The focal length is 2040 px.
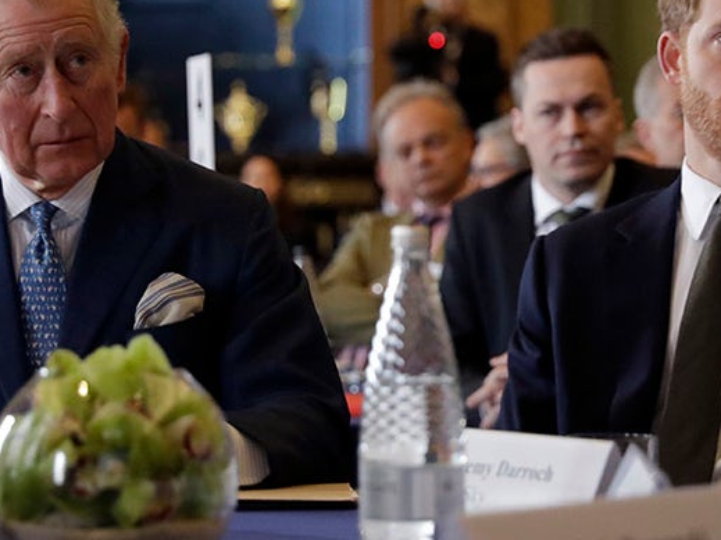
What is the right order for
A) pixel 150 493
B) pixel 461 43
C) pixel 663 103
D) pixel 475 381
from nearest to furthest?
pixel 150 493 → pixel 475 381 → pixel 663 103 → pixel 461 43

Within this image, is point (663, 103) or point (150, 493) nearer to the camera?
point (150, 493)

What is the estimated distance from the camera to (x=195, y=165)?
9.59 feet

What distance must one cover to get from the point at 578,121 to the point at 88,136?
2343 mm

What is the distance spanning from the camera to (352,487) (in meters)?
2.45

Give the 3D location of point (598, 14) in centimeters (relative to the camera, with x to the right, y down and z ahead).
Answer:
(132, -142, 1125)

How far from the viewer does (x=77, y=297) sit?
2686 mm

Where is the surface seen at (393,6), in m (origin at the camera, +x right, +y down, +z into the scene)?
(0.18, -1.45, 11.19)

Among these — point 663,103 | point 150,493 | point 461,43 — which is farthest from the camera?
point 461,43

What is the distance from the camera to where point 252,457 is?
2.39m

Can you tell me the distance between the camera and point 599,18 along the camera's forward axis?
443 inches

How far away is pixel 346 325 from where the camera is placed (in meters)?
5.38

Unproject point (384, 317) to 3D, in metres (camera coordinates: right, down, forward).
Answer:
(0.02, 0.04, 1.84)

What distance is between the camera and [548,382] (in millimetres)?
3005

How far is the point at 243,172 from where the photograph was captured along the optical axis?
8663mm

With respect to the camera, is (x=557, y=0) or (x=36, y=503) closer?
(x=36, y=503)

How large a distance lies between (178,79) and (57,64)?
9527mm

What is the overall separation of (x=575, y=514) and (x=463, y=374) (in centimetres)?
314

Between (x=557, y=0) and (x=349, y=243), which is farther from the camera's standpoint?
(x=557, y=0)

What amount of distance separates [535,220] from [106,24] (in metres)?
2.18

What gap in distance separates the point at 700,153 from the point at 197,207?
0.75 meters

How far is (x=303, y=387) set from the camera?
105 inches

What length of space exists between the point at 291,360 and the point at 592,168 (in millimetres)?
2273
